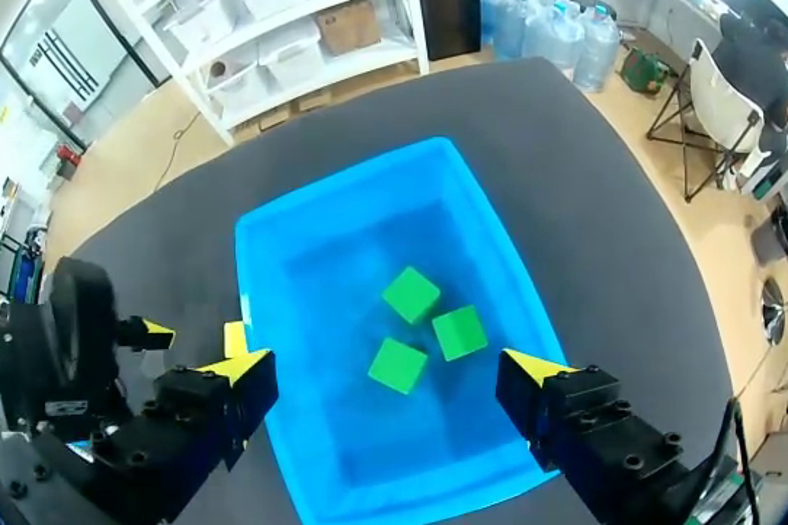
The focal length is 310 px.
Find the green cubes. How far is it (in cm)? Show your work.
Pixel: (399, 367)
Opposite edges: (376, 355), (421, 377)
Apparent span = √((421 - 376)² + (377 - 355)²) = 50 px
Physical span ≈ 3.2 cm
Distance = focal length · physical span / apparent span = 310 · 3.2 / 50 = 19.8 cm
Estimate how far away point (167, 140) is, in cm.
166.2
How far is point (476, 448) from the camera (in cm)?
18.1
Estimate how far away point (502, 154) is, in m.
0.280
